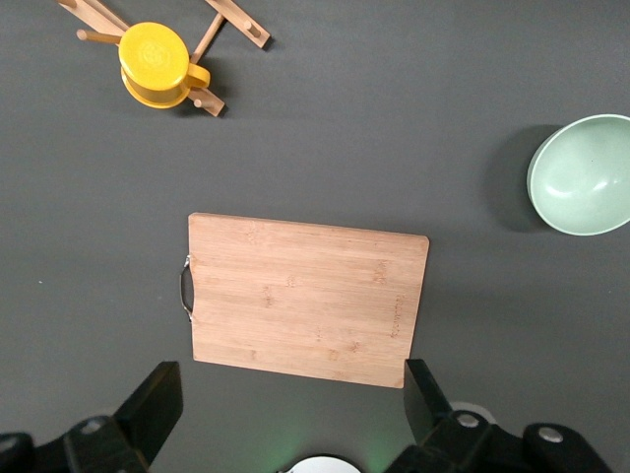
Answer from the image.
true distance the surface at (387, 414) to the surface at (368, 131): 434 millimetres
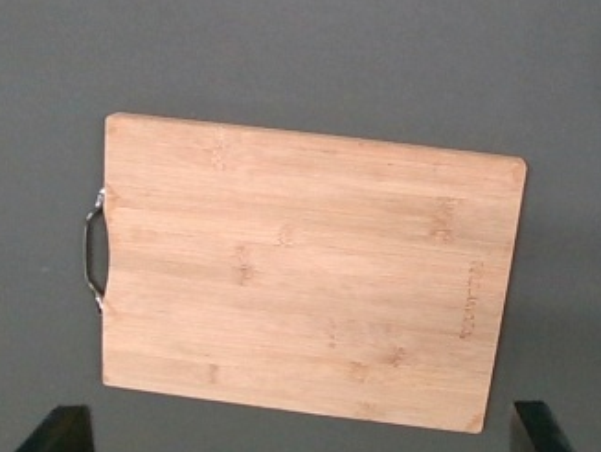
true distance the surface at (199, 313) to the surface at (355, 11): 278 millimetres
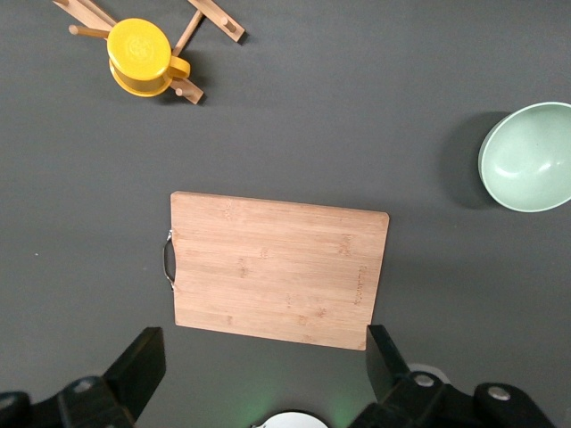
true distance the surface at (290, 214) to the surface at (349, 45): 245 millimetres
